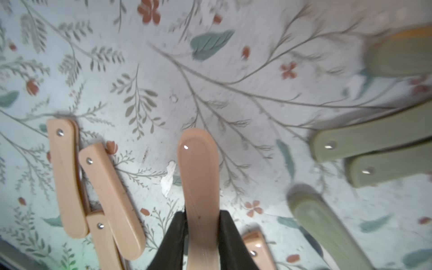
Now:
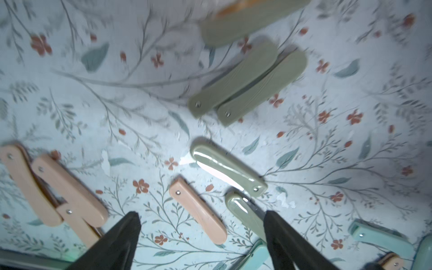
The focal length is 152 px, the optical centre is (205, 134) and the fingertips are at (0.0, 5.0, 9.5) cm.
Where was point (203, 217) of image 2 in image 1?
out of view
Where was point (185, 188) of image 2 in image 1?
[265, 250]
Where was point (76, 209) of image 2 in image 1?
[111, 225]
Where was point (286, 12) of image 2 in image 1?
out of view
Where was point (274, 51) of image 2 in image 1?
out of view
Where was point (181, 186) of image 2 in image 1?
[261, 245]
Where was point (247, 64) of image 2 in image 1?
[421, 116]
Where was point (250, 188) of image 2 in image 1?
out of view
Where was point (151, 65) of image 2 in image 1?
[278, 74]
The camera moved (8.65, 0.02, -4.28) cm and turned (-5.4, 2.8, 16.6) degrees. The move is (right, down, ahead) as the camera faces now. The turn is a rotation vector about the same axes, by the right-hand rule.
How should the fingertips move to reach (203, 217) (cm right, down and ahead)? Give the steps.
In image 1: out of view, so can't triangulate
Estimated depth: about 18.1 cm
Right of the camera: about -0.3 cm
Down from the camera: about 9.3 cm
From the fingertips = (right, down, depth) - fingertips = (-0.3, 9.3, 18.1) - (0.0, 5.0, 9.5) = (-0.3, 4.3, 8.6) cm
Between the fingers? no
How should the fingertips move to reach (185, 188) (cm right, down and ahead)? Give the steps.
In image 1: (265, 250)
Lens distortion: small
Corrected for the turn = (265, 250) rotated by (5.4, -2.8, -16.6) degrees = (280, 208)
Shift in x = 280 - 185 = 95 px
Pixels from centre = 280 - 205 = 75 px
Depth = (focal length * move right - pixels from centre * move ahead) / shift = (152 * 8.65 - 75 * (-4.28)) / 95 = (1314.8 - (-321)) / 95 = 1635.8 / 95 = 17.2 cm
Right of the camera: about -2.2 cm
Down from the camera: about 5.8 cm
From the fingertips = (right, down, depth) - fingertips = (-2.2, 5.8, 17.2) - (0.0, 5.0, 9.5) = (-2.2, 0.8, 7.7) cm
Between the fingers? no
